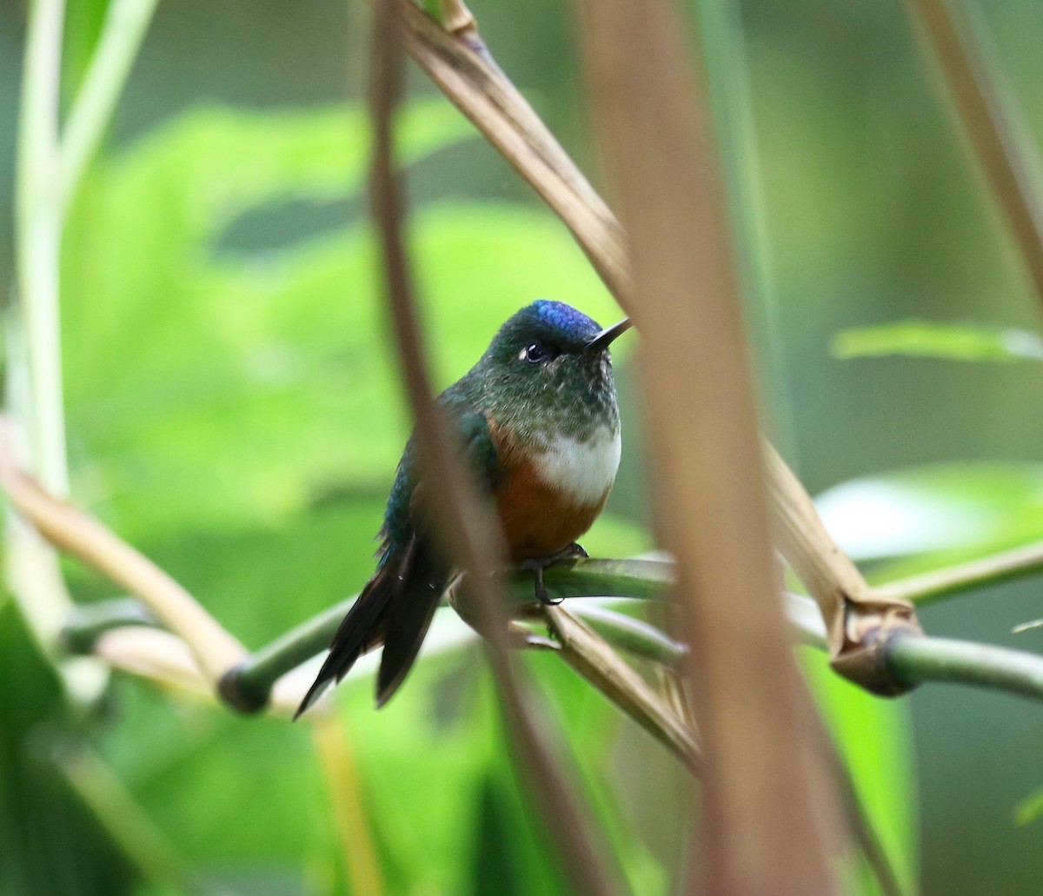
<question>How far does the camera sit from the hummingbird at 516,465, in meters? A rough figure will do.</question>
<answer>0.29 meters</answer>
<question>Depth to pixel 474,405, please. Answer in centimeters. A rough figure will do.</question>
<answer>29 centimeters</answer>
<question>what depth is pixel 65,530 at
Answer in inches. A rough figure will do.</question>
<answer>11 inches</answer>
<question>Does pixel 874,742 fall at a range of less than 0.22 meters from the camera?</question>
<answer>no</answer>
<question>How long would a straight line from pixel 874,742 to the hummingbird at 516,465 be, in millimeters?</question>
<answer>89 millimeters</answer>
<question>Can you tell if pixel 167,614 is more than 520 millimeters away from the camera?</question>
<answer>no</answer>
